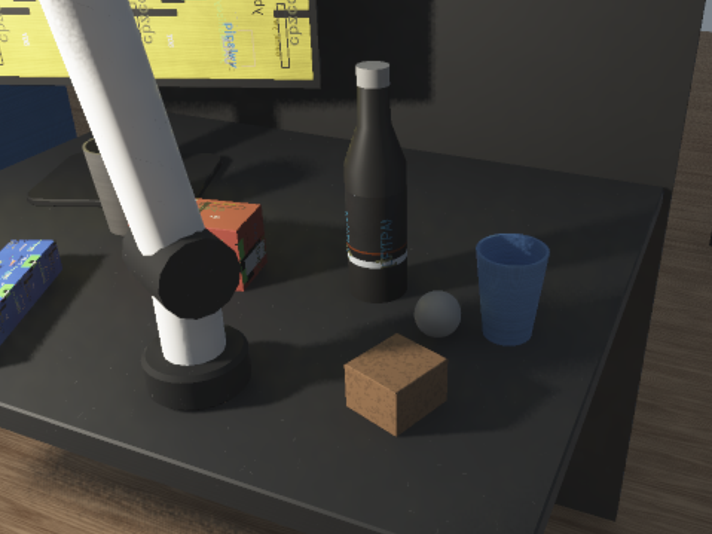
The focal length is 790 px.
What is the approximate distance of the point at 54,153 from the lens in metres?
1.193

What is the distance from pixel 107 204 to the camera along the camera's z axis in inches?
36.53

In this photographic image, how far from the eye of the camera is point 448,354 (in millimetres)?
712

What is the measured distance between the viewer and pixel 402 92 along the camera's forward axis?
114.6 centimetres

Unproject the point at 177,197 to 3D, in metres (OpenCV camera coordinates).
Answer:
(-0.129, -0.051, 0.586)

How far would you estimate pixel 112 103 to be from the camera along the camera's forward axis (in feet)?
1.757

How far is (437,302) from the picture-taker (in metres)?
0.713

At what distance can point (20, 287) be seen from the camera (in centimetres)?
78.9

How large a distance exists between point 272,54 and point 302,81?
0.156 feet

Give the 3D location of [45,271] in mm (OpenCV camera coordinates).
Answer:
(-317, 5, 839)

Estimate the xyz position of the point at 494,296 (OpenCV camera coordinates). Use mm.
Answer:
(123, 26, 695)

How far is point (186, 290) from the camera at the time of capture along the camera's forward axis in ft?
1.993

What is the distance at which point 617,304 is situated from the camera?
775 millimetres
